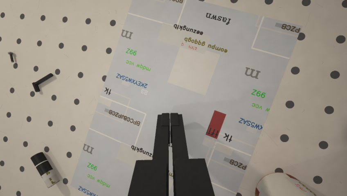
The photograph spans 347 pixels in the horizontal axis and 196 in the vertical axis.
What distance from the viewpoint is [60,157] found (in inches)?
8.56

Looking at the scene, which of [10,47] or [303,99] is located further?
[10,47]

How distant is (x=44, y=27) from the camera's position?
8.86 inches

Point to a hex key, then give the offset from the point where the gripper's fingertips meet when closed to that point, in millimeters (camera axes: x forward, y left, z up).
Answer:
[40,81], offset (36, 192, 54)

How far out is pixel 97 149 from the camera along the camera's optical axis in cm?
20.8

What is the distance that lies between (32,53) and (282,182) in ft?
1.21

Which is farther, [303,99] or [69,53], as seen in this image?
[69,53]

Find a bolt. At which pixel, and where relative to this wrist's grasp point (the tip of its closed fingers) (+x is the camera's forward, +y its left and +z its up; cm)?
[11,56], offset (4.6, 24.7, 9.4)

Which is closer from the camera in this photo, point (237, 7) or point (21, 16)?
point (237, 7)

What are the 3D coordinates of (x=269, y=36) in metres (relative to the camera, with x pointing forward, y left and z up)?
(0.173, -0.112, 0.072)

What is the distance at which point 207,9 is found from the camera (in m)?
0.18

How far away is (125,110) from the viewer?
20.1 cm

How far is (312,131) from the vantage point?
0.541ft

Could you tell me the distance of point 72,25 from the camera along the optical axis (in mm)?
217

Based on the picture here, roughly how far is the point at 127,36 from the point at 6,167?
279 millimetres

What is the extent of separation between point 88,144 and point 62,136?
0.04 m

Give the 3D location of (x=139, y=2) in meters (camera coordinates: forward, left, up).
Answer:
(0.200, 0.045, 0.128)

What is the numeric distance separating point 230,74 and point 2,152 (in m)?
0.36

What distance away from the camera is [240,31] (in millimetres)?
178

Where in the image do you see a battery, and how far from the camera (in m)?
(45,169), 0.208 m
